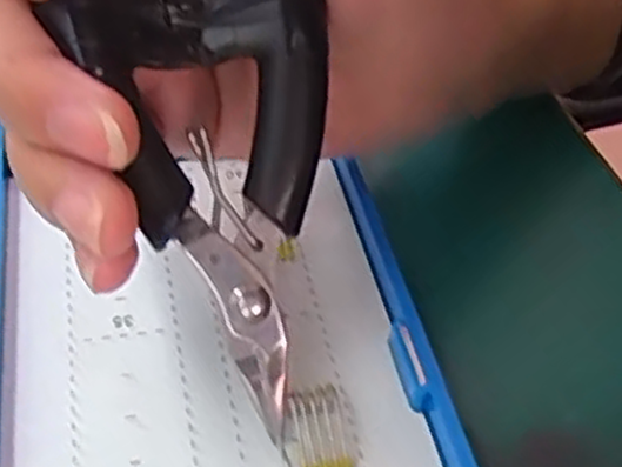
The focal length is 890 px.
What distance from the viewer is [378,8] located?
160 millimetres

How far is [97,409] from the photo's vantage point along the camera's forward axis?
0.173 meters

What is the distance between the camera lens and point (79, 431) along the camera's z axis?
0.169 m

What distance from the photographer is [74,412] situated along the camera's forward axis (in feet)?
0.566

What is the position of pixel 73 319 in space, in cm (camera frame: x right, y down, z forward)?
(-5.1, 1.8, 18.9)

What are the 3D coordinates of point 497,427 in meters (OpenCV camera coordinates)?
(0.038, 0.040, 0.187)

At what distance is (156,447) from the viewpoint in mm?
168

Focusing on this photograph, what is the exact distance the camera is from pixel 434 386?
174 mm

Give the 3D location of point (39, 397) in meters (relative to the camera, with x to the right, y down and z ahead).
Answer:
(-0.054, 0.032, 0.174)

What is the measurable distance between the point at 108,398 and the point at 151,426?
0.011 meters

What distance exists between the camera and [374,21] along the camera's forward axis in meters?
0.164

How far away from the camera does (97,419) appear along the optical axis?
0.172 metres

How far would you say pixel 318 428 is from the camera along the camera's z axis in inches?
6.78
